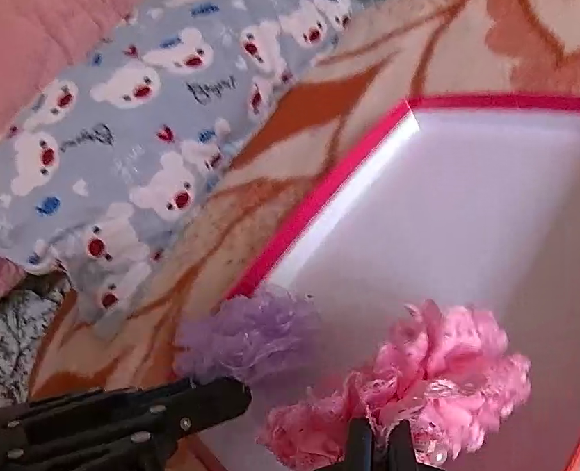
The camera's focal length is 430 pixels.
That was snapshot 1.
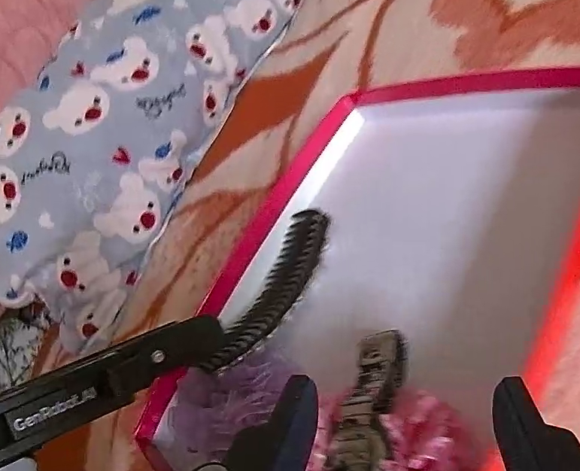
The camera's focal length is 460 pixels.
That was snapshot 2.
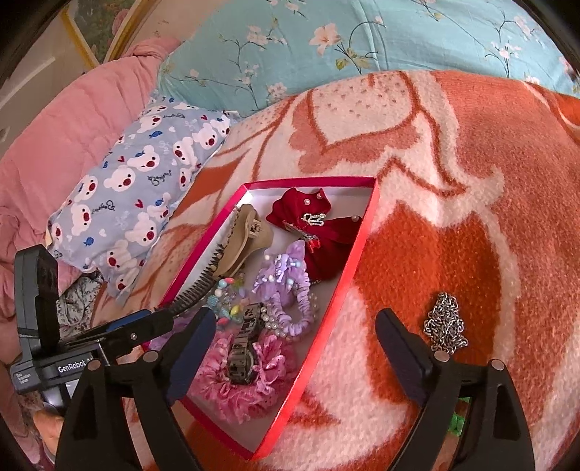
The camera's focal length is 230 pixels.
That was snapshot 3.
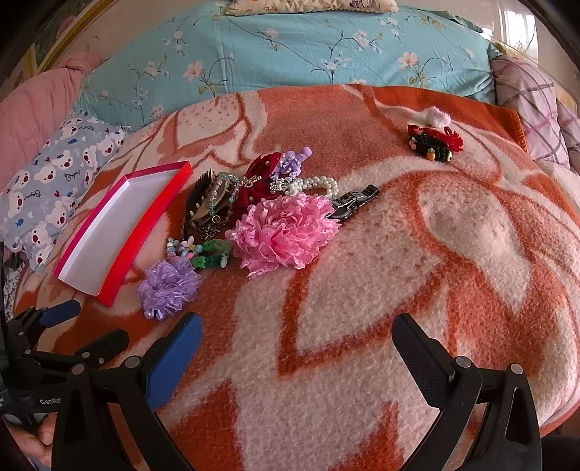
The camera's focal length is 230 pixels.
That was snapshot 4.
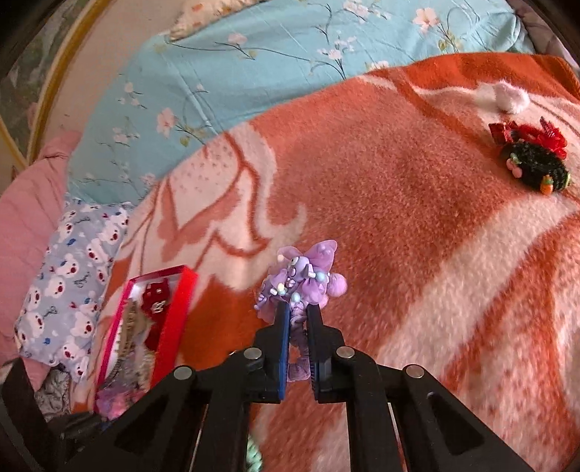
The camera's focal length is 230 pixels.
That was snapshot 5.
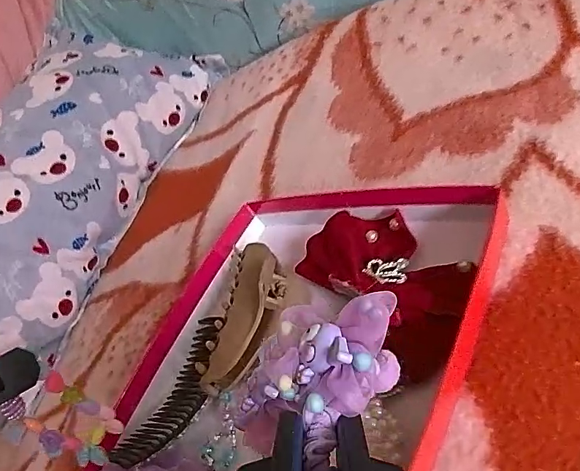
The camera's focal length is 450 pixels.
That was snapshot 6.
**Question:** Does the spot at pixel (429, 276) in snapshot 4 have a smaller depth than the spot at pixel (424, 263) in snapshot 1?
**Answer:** yes

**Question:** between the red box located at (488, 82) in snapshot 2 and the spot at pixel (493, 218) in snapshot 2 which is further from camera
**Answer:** the red box located at (488, 82) in snapshot 2

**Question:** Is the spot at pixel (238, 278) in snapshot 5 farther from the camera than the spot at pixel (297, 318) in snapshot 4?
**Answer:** yes

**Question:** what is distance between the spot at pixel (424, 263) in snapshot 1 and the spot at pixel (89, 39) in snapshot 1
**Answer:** about 54.8 cm

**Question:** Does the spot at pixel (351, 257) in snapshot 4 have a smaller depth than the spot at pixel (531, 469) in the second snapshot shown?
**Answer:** no

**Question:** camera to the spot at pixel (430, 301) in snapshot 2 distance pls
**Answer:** about 21.1 cm

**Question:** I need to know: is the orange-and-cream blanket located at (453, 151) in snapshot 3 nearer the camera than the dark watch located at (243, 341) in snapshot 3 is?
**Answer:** no

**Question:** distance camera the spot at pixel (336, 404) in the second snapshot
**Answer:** about 18.2 cm

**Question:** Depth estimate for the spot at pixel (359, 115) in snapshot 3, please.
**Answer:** about 34.3 cm

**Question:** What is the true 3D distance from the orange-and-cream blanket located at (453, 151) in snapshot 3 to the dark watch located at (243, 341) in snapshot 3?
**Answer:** about 33.5 cm

